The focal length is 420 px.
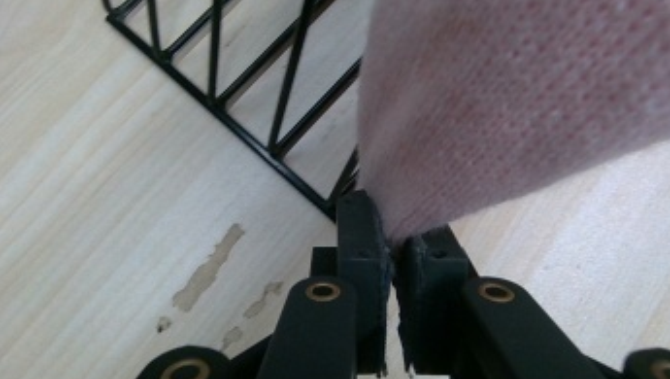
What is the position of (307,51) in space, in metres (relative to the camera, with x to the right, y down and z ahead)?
(-0.012, -0.060, 0.184)

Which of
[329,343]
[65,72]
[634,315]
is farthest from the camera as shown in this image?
[65,72]

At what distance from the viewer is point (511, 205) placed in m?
0.168

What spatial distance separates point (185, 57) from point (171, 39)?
0.011m

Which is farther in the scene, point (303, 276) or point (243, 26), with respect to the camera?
point (243, 26)

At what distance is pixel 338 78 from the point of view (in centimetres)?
18.1

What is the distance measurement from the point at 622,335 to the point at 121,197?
8.08 inches

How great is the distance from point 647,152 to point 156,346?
212 millimetres

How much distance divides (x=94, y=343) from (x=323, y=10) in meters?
0.165

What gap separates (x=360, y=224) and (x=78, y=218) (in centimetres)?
13.6

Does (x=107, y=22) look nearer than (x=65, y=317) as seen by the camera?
No

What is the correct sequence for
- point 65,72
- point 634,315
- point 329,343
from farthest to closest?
point 65,72
point 634,315
point 329,343

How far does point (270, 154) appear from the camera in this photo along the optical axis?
0.561 ft

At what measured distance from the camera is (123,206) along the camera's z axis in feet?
0.567

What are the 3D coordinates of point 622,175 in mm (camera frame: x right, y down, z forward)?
(118, -6, 168)

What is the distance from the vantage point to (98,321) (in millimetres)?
164

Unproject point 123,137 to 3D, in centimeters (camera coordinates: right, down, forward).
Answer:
(-8.9, -2.2, 17.9)

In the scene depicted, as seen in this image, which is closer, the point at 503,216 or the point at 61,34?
the point at 503,216

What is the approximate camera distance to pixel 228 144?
17.6cm

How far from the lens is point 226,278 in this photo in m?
0.166

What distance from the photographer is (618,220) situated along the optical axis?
0.165 metres

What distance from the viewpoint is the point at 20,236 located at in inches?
6.79

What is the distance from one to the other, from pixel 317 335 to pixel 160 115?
148 mm
